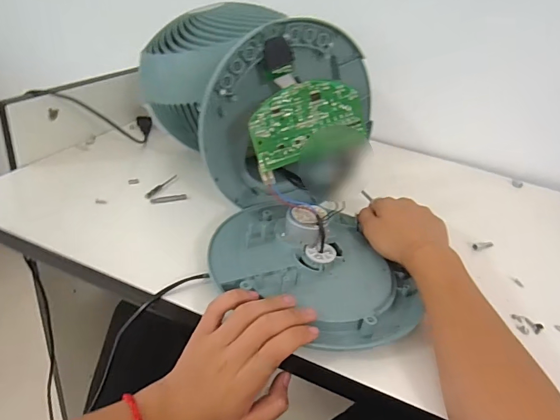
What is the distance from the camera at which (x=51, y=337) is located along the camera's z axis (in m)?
0.71

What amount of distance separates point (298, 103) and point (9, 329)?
5.109ft

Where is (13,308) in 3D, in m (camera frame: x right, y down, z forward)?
(-0.977, 0.359, 1.513)

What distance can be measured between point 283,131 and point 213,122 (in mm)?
84

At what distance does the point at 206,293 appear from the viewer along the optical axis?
0.43 m

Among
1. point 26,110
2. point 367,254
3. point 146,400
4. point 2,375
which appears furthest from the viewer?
point 2,375

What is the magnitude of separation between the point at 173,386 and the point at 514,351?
298 millimetres

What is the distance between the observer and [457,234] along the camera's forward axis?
58.6cm

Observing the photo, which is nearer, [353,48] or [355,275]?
[355,275]

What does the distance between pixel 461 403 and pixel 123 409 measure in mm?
282

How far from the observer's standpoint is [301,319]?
371 millimetres

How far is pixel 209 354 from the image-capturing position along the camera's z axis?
36.5 cm

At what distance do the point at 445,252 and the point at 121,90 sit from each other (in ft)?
1.94

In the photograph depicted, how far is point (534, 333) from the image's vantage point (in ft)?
1.45

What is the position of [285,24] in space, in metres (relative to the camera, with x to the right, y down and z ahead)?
(0.006, -0.210, 0.466)

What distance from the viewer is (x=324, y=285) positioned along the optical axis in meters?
0.43

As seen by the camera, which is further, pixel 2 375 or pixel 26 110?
pixel 2 375

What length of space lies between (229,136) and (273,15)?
217mm

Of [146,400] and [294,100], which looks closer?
[146,400]

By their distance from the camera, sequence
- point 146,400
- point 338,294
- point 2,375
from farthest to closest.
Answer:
1. point 2,375
2. point 338,294
3. point 146,400

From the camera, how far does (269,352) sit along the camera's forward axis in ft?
1.15

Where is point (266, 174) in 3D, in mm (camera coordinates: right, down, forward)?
(-15, -40, 457)

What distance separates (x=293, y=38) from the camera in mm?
480
